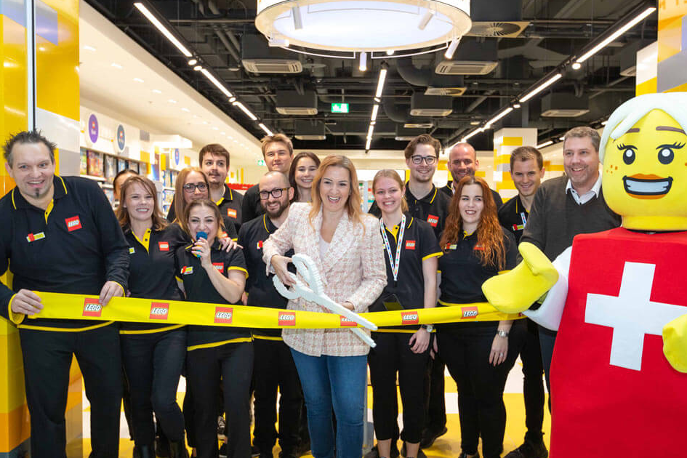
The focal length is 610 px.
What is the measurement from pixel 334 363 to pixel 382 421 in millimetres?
583

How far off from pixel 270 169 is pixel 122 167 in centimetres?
856

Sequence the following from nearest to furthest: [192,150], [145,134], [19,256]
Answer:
[19,256] < [145,134] < [192,150]

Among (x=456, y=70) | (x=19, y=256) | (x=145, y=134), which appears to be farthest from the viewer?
(x=145, y=134)

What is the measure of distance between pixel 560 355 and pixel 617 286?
1.01 feet

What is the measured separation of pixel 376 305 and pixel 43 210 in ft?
5.41

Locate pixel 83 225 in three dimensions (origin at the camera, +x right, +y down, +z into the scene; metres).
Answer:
(-1.21, -0.01, 2.88)

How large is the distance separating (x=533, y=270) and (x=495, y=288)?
16 centimetres

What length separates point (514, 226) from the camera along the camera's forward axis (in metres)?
3.76

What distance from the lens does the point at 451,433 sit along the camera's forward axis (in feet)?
13.8

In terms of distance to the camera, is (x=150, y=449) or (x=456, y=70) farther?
(x=456, y=70)

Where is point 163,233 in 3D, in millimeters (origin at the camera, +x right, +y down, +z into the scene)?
(-945, 26, 3224)

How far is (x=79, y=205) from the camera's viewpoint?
290 cm

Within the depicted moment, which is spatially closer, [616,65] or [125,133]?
[125,133]

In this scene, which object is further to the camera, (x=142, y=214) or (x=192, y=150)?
(x=192, y=150)

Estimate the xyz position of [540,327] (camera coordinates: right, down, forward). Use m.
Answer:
(1.02, 0.51, 3.12)

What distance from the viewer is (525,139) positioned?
57.1 feet

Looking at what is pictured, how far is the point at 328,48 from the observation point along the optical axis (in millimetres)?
3180

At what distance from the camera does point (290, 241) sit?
302 cm

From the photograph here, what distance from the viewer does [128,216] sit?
10.8 feet

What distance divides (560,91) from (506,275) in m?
16.1

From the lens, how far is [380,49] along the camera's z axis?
3.18 metres

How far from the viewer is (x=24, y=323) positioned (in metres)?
2.81
